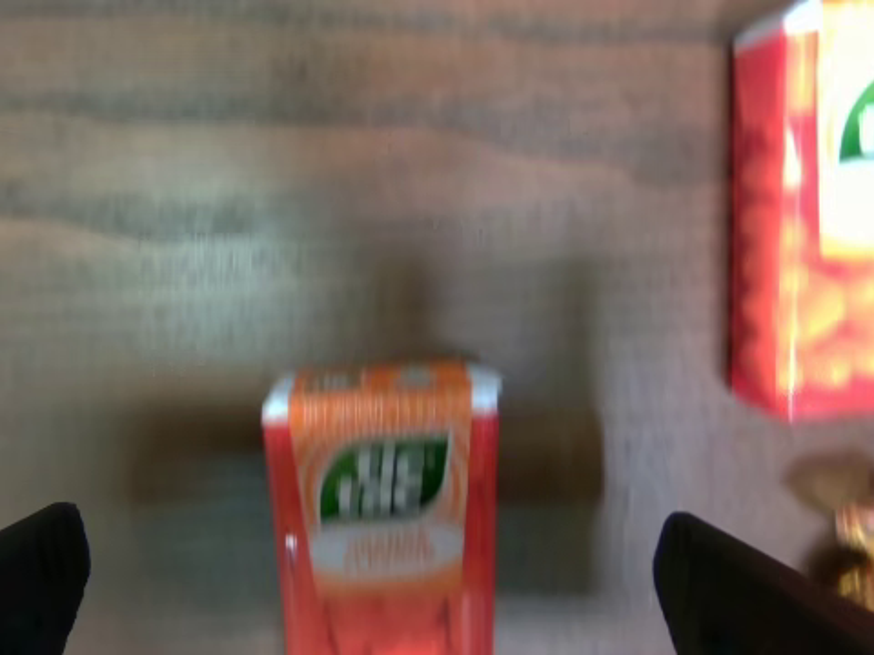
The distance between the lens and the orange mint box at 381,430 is 9.2 cm.
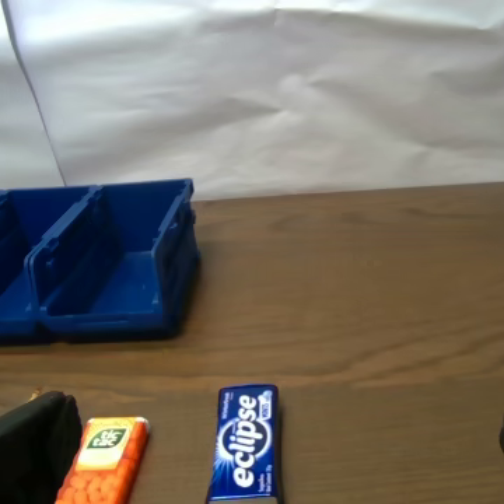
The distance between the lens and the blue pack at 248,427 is 26.6 cm.
